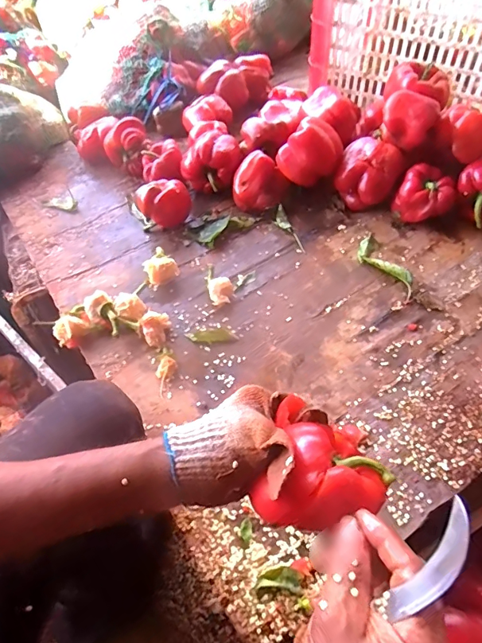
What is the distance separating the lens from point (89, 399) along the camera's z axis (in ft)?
1.535

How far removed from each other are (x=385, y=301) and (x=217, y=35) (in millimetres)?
812

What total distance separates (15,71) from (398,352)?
110.1cm

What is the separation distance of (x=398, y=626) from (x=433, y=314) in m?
0.467

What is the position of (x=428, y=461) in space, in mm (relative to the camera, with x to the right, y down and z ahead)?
(218, 163, 515)

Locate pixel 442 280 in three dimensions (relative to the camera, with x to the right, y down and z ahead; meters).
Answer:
(0.308, -0.063, 0.676)

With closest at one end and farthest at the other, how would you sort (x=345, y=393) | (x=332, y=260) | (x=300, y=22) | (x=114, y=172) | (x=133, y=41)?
(x=345, y=393) < (x=332, y=260) < (x=114, y=172) < (x=133, y=41) < (x=300, y=22)

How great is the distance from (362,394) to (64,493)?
1.237 ft

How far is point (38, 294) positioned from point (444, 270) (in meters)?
0.657

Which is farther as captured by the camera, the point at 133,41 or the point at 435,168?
the point at 133,41

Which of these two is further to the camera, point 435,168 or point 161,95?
point 161,95

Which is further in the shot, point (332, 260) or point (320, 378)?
point (332, 260)

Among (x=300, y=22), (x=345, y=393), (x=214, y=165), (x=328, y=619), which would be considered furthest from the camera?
(x=300, y=22)

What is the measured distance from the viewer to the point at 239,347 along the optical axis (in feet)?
2.036

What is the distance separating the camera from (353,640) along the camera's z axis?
0.807 feet

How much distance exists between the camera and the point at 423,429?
0.537m

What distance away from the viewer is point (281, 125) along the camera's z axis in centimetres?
81.6

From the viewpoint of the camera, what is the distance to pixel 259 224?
0.772 meters

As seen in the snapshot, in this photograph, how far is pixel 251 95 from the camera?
1.026m

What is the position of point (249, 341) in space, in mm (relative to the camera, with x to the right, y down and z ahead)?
(12, 29, 625)

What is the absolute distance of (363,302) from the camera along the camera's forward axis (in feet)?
2.154

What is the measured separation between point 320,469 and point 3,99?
976 millimetres

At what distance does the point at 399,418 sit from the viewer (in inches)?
21.50
